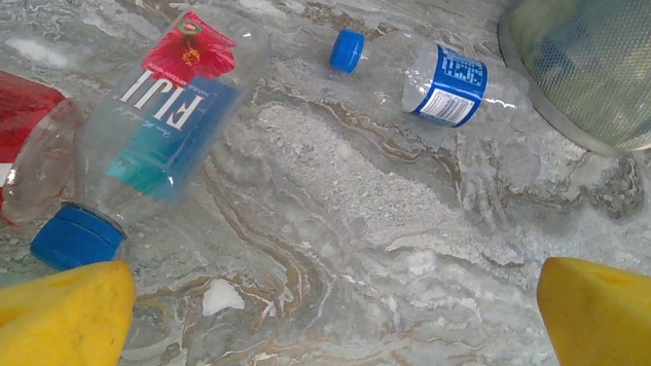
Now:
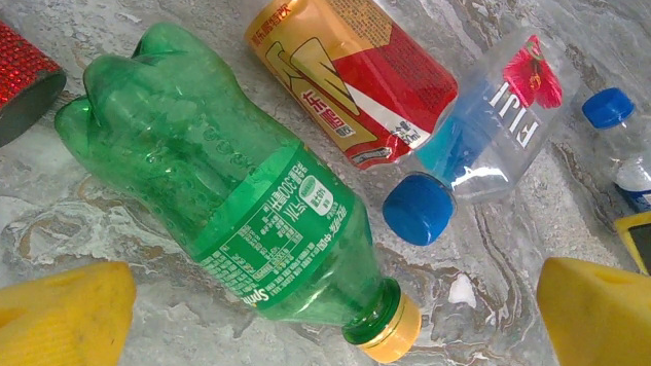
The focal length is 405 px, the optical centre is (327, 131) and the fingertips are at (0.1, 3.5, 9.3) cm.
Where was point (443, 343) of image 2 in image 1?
[207, 364]
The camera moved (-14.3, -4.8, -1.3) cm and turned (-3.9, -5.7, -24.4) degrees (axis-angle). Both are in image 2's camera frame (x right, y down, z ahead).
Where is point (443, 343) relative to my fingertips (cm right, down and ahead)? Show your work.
In image 1: (207, 364)
Lens distortion: small
With the camera's turn undone = (207, 364) rotated by (3.9, 5.7, 24.4) degrees = (178, 266)
Shift in x = 178 - 443 = -265 px
Pixels from centre = 178 - 327 = -149 px
Depth = (focal length * move right - pixels from centre * move ahead) / shift = (405 * (-14.3) - (-149) * (-1.3)) / (-265) = (-5791.5 - 193.7) / (-265) = -5985.2 / (-265) = 22.6 cm
Right of the camera ~ 6.5 cm
Down from the camera ~ 12.0 cm
Offset = (right, down, depth) - fingertips = (6.5, 12.0, 22.6) - (0.1, 3.5, 9.3) = (6.4, 8.5, 13.3) cm
Would closing now pinch that exact spot? no
